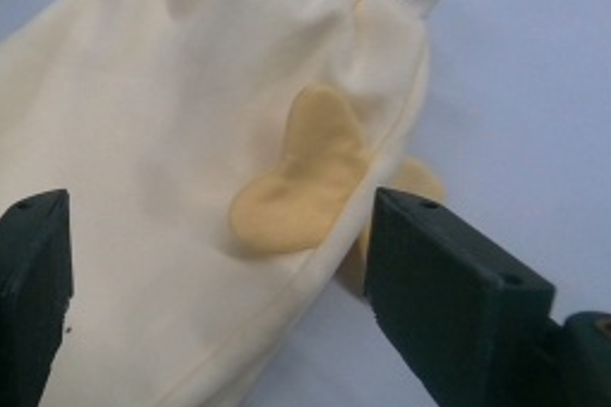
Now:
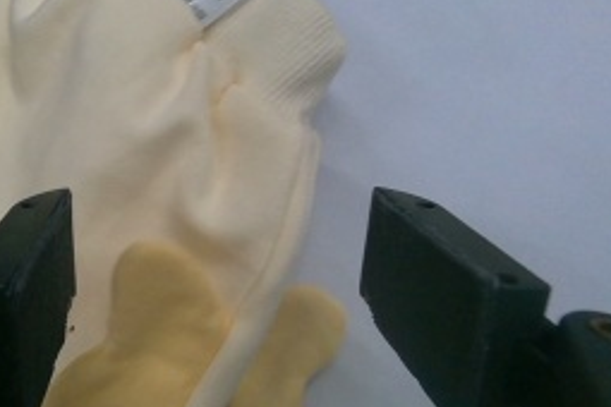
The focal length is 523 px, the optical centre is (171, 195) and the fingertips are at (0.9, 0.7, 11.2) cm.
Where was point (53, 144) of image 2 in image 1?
[223, 37]
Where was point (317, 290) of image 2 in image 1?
[424, 167]
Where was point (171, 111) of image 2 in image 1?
[322, 7]
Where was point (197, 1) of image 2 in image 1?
out of view
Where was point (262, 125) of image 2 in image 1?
[392, 18]
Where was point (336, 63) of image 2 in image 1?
out of view
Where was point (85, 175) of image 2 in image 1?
[249, 59]
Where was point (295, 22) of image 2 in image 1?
out of view
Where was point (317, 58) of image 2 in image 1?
out of view
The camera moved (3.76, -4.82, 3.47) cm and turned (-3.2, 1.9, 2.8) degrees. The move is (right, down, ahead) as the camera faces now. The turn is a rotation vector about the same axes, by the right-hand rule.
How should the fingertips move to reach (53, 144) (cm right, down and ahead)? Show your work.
In image 1: (223, 37)
Lens distortion: small
Without the rotation = (223, 37) rotated by (3.2, -1.9, -2.8) degrees = (198, 3)
Parallax in x = 198 - 53 = 145 px
Pixels from centre = 198 - 171 = 27 px
Depth = (focal length · move right - pixels from centre · move ahead) / parallax = (523 · 3.76 - 27 · 3.47) / 145 = (1966.48 - 93.69) / 145 = 1872.79 / 145 = 12.9 cm
Right of the camera = (x - centre x) · depth / focal length = (53 - 171) · 12.9 / 523 = -2.9 cm
Down from the camera = (y - centre y) · depth / focal length = (144 - 195) · 12.9 / 523 = -1.3 cm
From the fingertips = (right, down, depth) - fingertips = (-2.9, -1.3, 12.9) - (0.9, 0.7, 11.2) = (-3.8, -2.0, 1.7) cm
Between the fingers? no
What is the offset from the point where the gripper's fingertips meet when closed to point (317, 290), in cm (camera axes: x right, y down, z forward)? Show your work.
In image 1: (424, 167)
Lens distortion: small
Without the rotation = (424, 167) rotated by (3.2, -1.9, -2.8) degrees = (402, 126)
Parallax in y = 126 - 290 = -164 px
Pixels from centre = 126 - 195 = -69 px
Depth = (focal length · move down - pixels from centre · move ahead) / parallax = (523 · (-4.82) - (-69) · 3.47) / (-164) = (-2520.86 - (-239.43)) / (-164) = -2281.43 / (-164) = 13.9 cm
Right of the camera = (x - centre x) · depth / focal length = (317 - 171) · 13.9 / 523 = 3.9 cm
Down from the camera = (y - centre y) · depth / focal length = (290 - 195) · 13.9 / 523 = 2.5 cm
From the fingertips = (right, down, depth) - fingertips = (3.9, 2.5, 13.9) - (0.9, 0.7, 11.2) = (3.0, 1.8, 2.7) cm
Between the fingers? no
